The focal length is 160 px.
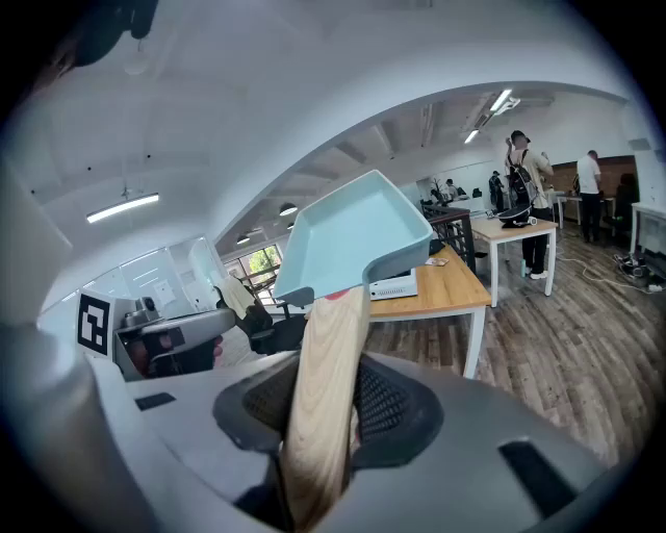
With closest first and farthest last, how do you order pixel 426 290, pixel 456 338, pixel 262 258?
pixel 426 290 → pixel 456 338 → pixel 262 258

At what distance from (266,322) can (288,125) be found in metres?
2.35

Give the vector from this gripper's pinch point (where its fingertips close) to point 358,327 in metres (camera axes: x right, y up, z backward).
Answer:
(0.023, 0.015, 0.007)

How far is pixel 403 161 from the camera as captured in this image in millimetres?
4966

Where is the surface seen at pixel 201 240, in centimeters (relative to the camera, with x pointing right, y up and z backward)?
(-310.4, 67.1, -301.2)

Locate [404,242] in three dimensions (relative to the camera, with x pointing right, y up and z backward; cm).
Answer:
(6.8, 2.7, -14.6)

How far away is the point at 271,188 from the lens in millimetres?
2074

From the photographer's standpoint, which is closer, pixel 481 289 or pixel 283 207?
pixel 481 289

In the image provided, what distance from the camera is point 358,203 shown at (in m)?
0.23

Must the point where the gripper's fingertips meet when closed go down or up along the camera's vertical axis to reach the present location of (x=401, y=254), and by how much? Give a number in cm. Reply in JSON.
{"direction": "up", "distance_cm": 6.5}

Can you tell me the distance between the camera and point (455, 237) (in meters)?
1.29

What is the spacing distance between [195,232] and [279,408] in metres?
4.19

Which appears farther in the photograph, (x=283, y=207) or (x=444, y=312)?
(x=283, y=207)

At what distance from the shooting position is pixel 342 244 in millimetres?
194

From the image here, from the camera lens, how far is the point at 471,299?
0.53 metres

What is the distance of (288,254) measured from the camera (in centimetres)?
19.3

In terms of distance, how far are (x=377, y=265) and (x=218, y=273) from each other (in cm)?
416.9

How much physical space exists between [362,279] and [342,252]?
0.239 ft

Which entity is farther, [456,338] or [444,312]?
[456,338]

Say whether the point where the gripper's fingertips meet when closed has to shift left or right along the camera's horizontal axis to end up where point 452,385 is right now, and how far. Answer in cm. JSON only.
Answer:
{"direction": "right", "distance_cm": 5.8}

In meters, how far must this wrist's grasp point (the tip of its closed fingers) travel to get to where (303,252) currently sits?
0.13

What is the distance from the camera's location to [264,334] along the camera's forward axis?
117.0 centimetres

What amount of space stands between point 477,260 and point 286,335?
2.51 meters

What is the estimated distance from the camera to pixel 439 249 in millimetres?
1132

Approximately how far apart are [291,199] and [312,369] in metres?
6.41

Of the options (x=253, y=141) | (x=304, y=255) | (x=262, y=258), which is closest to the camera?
(x=304, y=255)

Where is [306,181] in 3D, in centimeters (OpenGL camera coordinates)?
(-99.5, 313.7, -514.4)
